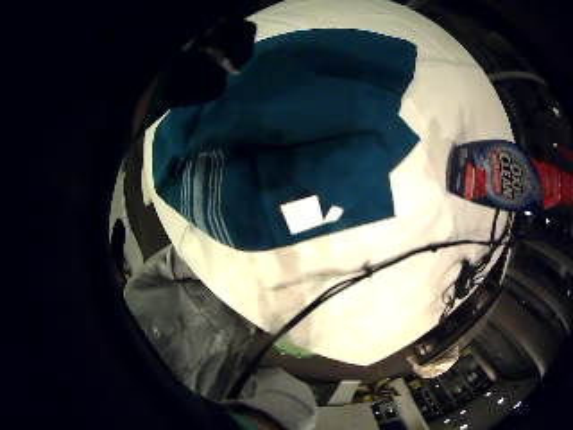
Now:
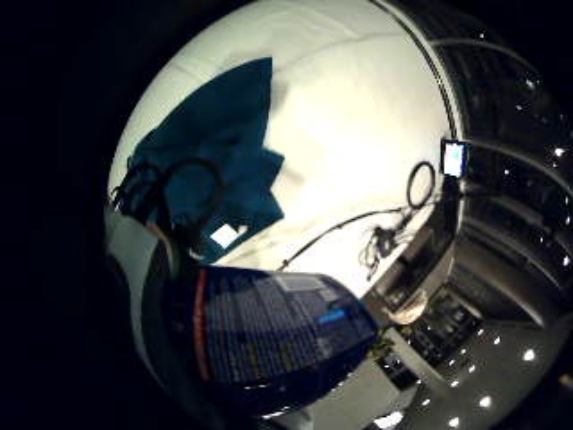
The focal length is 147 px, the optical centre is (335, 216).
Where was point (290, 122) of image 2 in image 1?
[422, 111]
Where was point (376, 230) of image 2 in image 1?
[465, 263]
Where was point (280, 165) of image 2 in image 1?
[413, 146]
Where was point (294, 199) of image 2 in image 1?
[414, 199]
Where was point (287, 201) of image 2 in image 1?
[406, 198]
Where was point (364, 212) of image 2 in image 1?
[461, 238]
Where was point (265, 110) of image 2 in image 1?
[401, 86]
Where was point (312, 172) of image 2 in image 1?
[436, 173]
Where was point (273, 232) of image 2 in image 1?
[375, 235]
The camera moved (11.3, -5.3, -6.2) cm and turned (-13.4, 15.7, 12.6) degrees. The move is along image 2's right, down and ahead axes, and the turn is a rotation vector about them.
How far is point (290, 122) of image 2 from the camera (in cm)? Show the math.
In image 1: (422, 111)
Lens distortion: too large to triangulate
Estimated depth ≈ 19.0 cm
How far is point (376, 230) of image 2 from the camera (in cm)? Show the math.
In image 1: (465, 263)
Lens distortion: too large to triangulate
Estimated depth ≈ 36.3 cm
